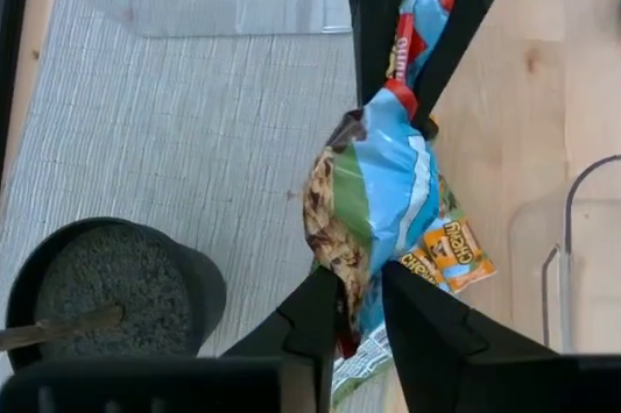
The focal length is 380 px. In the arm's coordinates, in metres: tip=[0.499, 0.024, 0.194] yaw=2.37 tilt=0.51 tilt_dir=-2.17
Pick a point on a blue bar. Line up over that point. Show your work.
Blue bar: pixel (389, 185)
Where the gripper would land: (356, 272)
Offset right in the picture ≈ 0.009 m
Offset up in the picture ≈ 0.020 m
Picture right, in the arm's axes = (cos(yaw), sin(yaw)) = (cos(2.37), sin(2.37)) = (-0.717, 0.697)
Picture up, in the arm's axes = (-sin(yaw), cos(yaw)) = (-0.697, -0.717)
Move = offset right * picture right + offset up * picture up = 0.009 * (-0.717, 0.697) + 0.020 * (-0.697, -0.717) = (-0.020, -0.008) m
Target = tip + move = (0.499, 0.024) + (-0.020, -0.008) = (0.479, 0.016) m
Distance to move = sqrt((-0.020)^2 + (-0.008)^2) = 0.022 m
Lined up before the move (within 0.02 m)? 0.022 >= 0.02, so no
